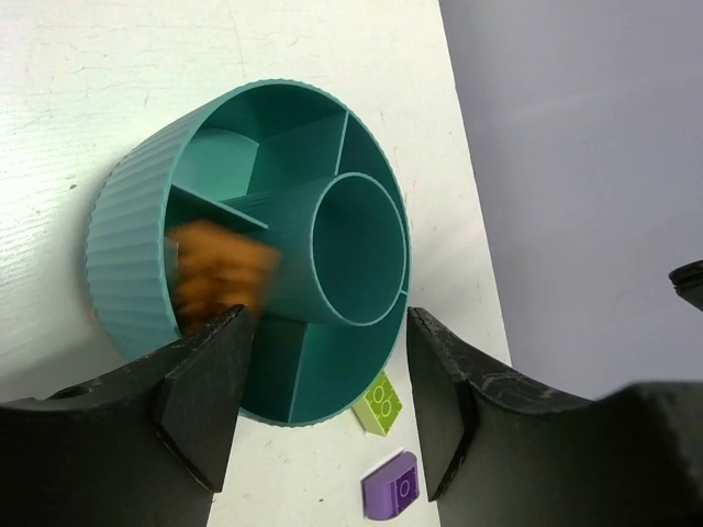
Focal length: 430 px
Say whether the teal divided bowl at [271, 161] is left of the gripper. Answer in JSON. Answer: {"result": true}
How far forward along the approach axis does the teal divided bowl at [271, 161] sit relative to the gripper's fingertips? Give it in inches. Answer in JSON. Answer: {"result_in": 4.3}
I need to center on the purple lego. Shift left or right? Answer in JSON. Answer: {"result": "right"}
